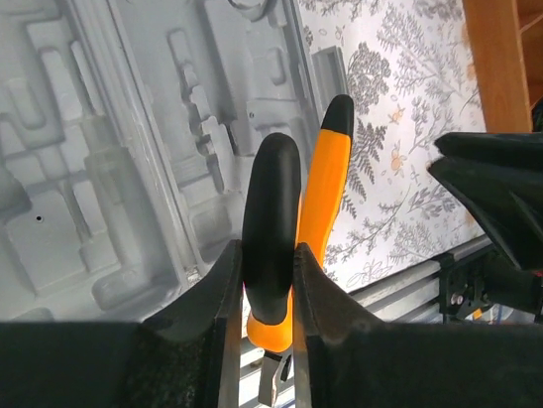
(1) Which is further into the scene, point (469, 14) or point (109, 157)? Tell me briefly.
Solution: Point (469, 14) is more distant.
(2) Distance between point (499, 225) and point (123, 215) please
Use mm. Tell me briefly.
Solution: The distance is about 210 millimetres.
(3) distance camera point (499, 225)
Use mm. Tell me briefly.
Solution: Close to 206 millimetres.
